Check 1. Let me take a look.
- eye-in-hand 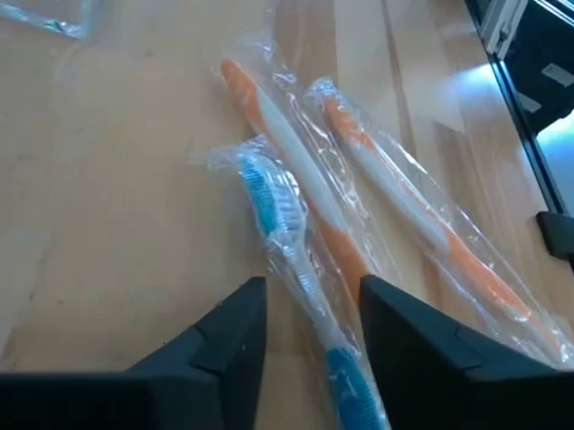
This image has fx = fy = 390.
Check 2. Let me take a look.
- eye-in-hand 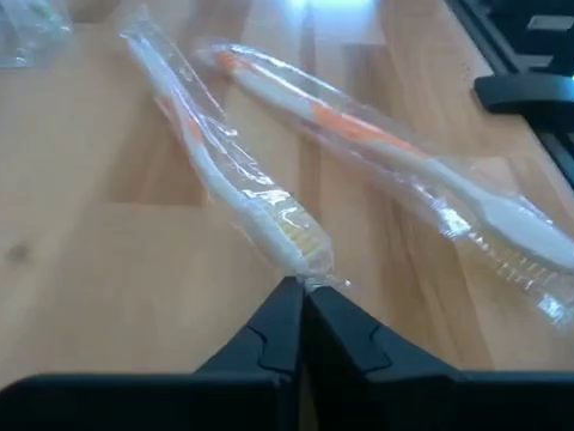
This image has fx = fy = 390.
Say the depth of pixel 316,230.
Around 12.8 cm.
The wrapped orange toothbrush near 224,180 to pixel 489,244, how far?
Looks like 9.3 cm.
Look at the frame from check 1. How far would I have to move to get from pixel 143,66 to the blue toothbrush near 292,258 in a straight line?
Straight line: 8.8 cm.
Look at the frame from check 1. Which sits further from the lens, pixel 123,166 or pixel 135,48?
The more distant is pixel 135,48.
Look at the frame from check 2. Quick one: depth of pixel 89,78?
Its depth is about 19.1 cm.
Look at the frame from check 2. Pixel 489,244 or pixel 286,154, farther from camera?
Pixel 286,154, it's more distant.
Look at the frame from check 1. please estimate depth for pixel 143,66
Roughly 13.8 cm.
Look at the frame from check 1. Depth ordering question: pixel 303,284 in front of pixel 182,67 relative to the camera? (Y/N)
Y
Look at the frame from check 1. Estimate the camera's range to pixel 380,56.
The camera is 22.3 cm from pixel 380,56.
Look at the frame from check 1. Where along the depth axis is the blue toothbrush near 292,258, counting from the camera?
11.7 cm from the camera.
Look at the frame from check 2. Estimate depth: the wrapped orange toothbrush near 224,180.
14.2 cm, roughly.
